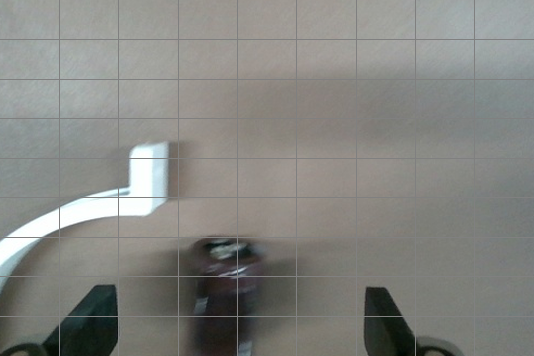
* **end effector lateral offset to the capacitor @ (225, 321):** Left 6mm
